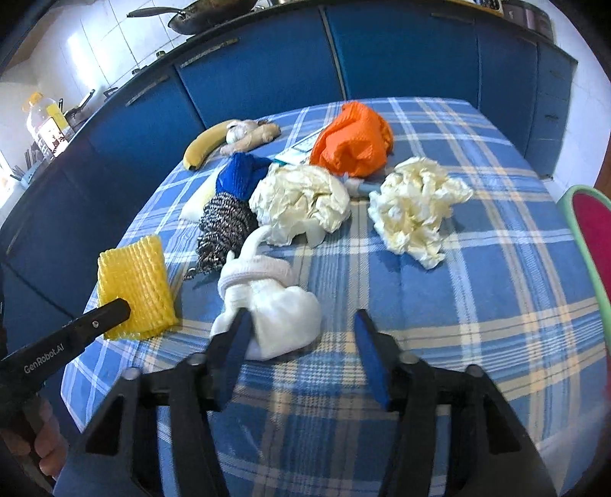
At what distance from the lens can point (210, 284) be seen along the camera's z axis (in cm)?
17.6

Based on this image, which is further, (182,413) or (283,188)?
(283,188)

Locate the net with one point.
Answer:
[134,283]

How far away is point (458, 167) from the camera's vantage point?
0.593 feet

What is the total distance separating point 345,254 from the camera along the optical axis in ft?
0.52

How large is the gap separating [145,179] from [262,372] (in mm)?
748

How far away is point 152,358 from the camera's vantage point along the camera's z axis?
0.477ft

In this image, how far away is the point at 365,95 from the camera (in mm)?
502

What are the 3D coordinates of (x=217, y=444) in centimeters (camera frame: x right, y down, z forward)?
(-5.2, 11.4, 9.8)

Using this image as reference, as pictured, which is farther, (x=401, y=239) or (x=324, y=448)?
(x=401, y=239)

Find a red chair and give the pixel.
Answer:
(596,237)

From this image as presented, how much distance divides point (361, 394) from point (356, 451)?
0.03 metres

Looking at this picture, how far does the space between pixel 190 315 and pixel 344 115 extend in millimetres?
207

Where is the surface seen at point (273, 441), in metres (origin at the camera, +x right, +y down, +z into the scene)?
(-0.016, 0.101, 0.096)

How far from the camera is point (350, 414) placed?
0.10 m

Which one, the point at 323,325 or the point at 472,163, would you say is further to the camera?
the point at 472,163

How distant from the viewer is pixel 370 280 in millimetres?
142

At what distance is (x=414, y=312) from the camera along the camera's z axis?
0.12 m

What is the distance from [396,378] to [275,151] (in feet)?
0.94
